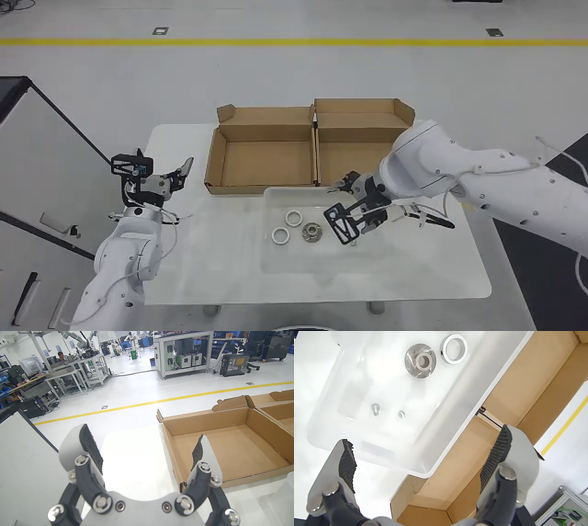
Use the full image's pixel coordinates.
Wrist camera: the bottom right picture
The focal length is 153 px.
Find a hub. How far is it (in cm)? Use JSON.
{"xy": [420, 360], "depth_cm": 25.5}
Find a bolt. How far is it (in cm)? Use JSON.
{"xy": [375, 408], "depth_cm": 28.2}
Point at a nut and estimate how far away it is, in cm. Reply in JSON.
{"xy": [401, 413], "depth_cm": 30.1}
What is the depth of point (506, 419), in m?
0.395
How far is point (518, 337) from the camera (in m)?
0.216
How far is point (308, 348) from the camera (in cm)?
21.5
